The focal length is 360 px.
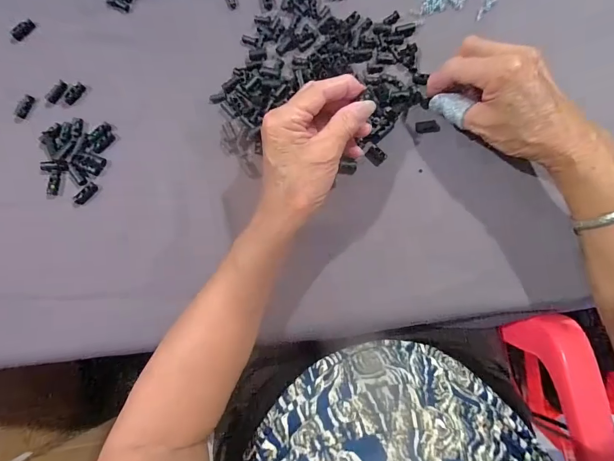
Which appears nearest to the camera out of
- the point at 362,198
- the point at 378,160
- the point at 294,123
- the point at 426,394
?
the point at 294,123

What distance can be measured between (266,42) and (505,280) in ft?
1.072

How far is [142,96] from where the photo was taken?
0.359 metres

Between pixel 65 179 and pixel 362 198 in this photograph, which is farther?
pixel 362 198

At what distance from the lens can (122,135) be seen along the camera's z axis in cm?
35.8

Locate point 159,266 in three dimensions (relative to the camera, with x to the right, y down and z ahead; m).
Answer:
(-0.147, 0.035, 0.353)

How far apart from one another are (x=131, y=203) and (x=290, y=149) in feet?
0.619

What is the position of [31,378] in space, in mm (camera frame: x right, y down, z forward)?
(-514, 276, 655)

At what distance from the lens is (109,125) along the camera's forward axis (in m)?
0.354

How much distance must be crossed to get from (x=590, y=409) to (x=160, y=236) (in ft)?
1.478

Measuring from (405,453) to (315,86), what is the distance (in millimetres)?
275

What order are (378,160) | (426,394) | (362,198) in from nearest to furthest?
(426,394), (378,160), (362,198)

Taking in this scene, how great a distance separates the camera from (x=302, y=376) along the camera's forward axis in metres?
0.362

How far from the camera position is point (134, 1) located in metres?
0.369

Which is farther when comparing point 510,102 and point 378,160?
point 378,160

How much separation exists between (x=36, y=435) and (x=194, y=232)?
650 millimetres

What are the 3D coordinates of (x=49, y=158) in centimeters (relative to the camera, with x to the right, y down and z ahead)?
(-25.6, -7.1, 35.1)

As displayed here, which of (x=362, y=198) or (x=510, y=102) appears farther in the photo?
(x=362, y=198)

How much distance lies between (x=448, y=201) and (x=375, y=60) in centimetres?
15.7

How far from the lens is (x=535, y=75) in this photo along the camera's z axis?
0.277m

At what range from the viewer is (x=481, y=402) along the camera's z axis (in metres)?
0.329

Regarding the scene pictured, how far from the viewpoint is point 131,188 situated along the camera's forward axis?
1.170 ft

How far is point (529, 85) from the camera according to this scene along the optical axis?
276 mm
